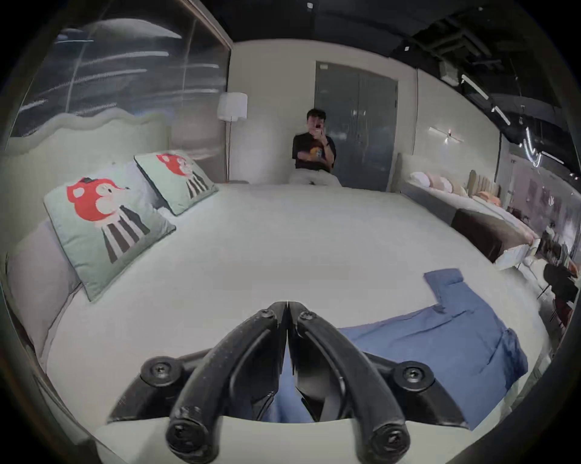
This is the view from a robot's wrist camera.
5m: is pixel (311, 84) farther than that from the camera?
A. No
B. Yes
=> A. No
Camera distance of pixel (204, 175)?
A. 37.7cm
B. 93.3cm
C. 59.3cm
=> B. 93.3cm
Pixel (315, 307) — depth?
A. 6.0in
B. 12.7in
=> B. 12.7in
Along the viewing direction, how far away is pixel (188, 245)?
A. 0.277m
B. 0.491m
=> B. 0.491m
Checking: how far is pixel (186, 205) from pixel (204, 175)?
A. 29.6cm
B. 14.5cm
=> A. 29.6cm
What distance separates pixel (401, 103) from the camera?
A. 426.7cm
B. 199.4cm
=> B. 199.4cm
